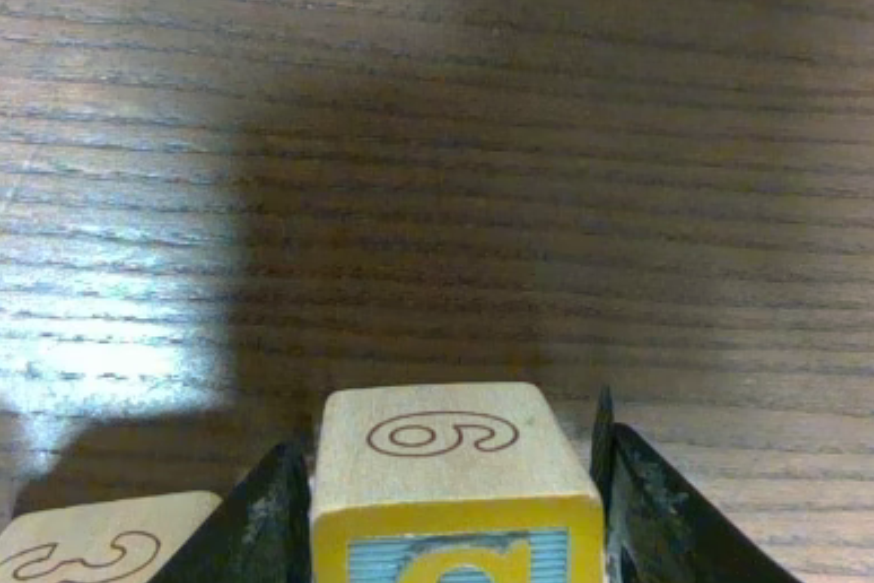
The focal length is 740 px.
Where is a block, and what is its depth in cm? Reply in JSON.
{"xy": [457, 527], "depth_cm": 7.6}
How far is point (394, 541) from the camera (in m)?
0.075
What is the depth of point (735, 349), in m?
0.105
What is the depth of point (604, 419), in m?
0.103
